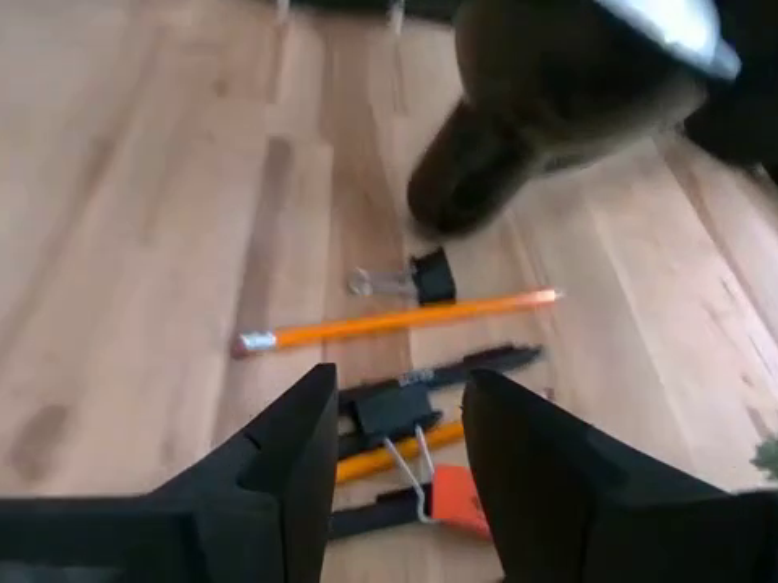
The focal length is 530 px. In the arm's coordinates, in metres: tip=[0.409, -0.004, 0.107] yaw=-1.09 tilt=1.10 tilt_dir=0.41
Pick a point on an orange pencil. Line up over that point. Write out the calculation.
Orange pencil: at (394, 324)
Spot straight below the gripper: (340, 550)
Gap right in the image ≈ 0.024 m
Gap up in the image ≈ 0.105 m
Image right, in the arm's axes = (cos(yaw), sin(yaw)) = (cos(-1.09), sin(-1.09)) = (0.462, -0.887)
Image up, in the arm's axes = (-sin(yaw), cos(yaw)) = (0.887, 0.462)
Move = gap right × image right + gap up × image up = 0.024 × (0.462, -0.887) + 0.105 × (0.887, 0.462) = (0.104, 0.027) m
New position = tip + move = (0.409, -0.004) + (0.104, 0.027) = (0.513, 0.023) m
Distance to move = √(0.104² + 0.027²) = 0.107 m
Already lined up (within 0.02 m)? 0.107 ≥ 0.02, so no
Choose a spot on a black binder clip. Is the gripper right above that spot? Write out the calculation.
Black binder clip: at (393, 402)
Spot straight below the gripper: (340, 550)
Gap right in the image ≈ 0.020 m
Gap up in the image ≈ 0.057 m
Image right, in the arm's axes = (cos(yaw), sin(yaw)) = (cos(-1.09), sin(-1.09)) = (0.462, -0.887)
Image up, in the arm's axes = (-sin(yaw), cos(yaw)) = (0.887, 0.462)
Move = gap right × image right + gap up × image up = 0.020 × (0.462, -0.887) + 0.057 × (0.887, 0.462) = (0.060, 0.009) m
New position = tip + move = (0.409, -0.004) + (0.060, 0.009) = (0.469, 0.005) m
Distance to move = √(0.060² + 0.009²) = 0.061 m
Lined up (within 0.02 m)? 0.061 ≥ 0.02, so no
